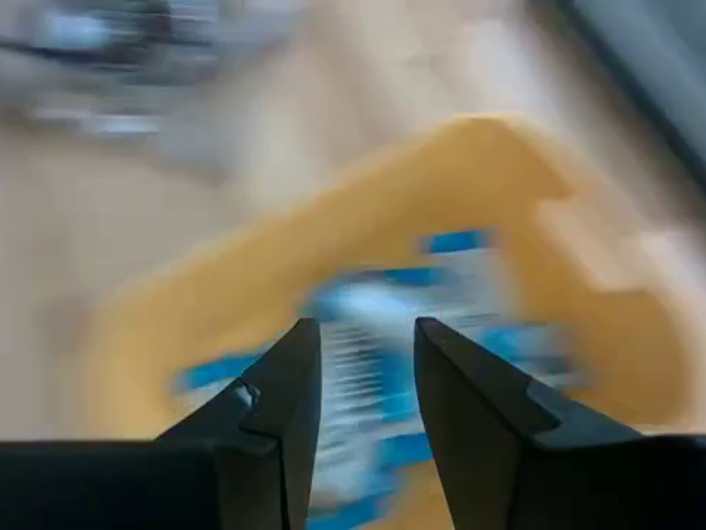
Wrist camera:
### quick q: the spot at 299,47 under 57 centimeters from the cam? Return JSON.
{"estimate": true}

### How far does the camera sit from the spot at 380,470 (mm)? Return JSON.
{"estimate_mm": 218}

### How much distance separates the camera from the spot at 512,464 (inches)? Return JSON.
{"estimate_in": 2.7}

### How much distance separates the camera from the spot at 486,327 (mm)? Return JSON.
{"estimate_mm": 239}

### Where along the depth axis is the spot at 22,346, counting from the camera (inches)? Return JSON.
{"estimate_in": 9.5}

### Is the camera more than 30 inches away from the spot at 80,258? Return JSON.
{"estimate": false}

